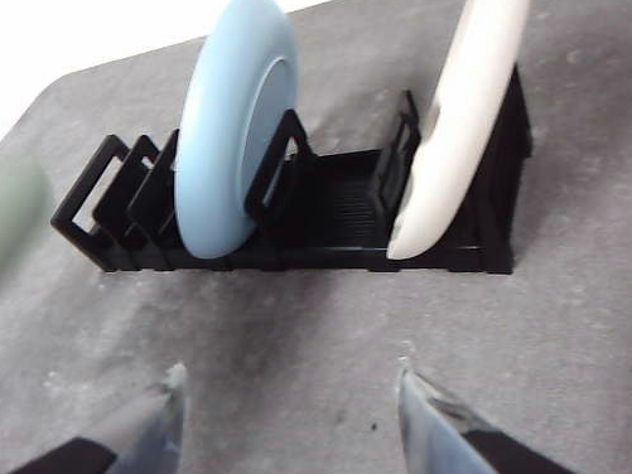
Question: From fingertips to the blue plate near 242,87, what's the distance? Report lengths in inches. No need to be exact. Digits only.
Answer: 10

